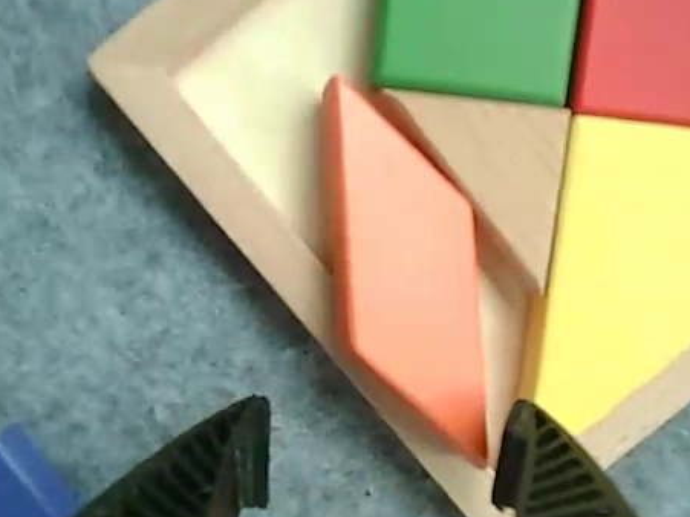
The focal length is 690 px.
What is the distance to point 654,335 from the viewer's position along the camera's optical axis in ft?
0.435

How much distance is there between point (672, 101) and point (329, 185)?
0.064 meters

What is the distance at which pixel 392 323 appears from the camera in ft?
0.404

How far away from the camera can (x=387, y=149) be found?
4.89 inches

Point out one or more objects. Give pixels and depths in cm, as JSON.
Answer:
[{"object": "square wooden tray", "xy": [265, 236], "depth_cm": 12.6}, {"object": "blue triangle", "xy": [20, 500], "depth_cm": 12.3}, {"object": "orange parallelogram", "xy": [410, 274], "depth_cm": 12.4}]

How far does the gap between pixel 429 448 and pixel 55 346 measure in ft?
0.243

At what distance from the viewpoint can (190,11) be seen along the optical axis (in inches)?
4.73

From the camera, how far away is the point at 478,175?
0.127m

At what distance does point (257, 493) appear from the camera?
4.41 inches

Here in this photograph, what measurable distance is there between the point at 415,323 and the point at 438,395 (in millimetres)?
14

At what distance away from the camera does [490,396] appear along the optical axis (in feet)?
0.449

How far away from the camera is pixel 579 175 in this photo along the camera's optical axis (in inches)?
5.07

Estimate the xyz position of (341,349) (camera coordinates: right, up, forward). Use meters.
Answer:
(-0.001, -0.017, 0.128)

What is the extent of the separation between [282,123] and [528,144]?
45 millimetres

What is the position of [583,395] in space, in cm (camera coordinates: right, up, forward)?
(4.5, -2.6, 13.2)
